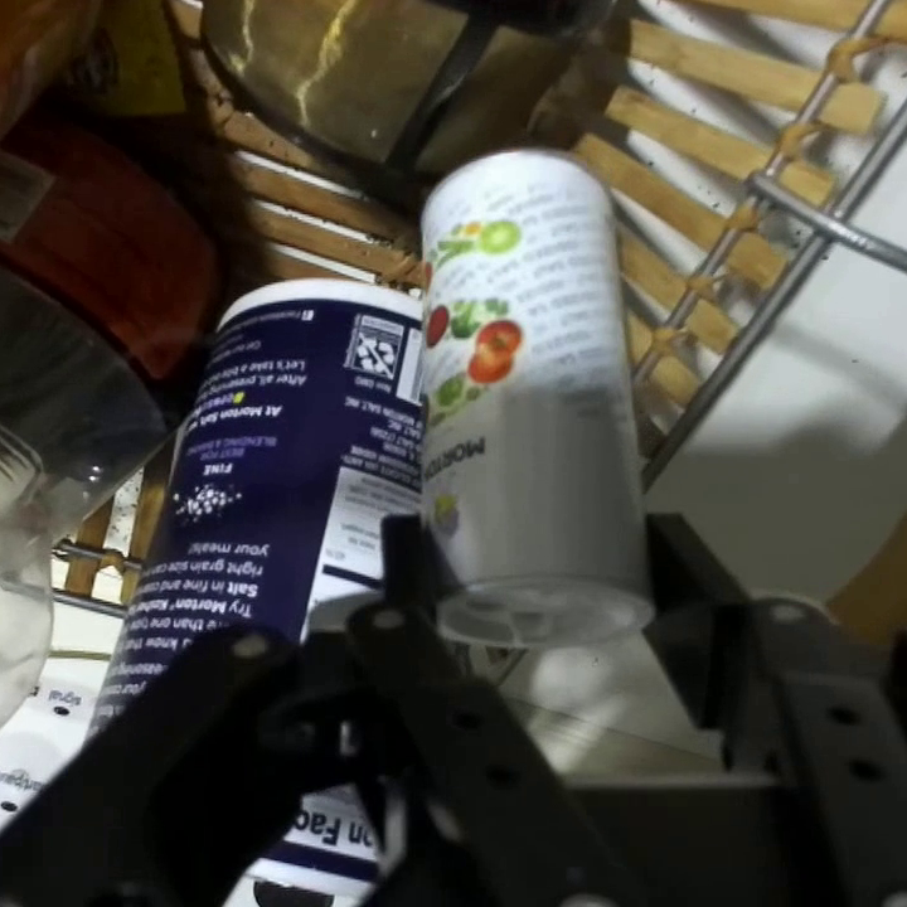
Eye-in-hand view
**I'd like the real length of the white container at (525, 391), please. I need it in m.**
Roughly 0.096 meters at its longest.

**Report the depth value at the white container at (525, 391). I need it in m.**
That's 0.160 meters.

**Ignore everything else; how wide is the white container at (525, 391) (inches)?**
Around 1.4 inches, I'd say.

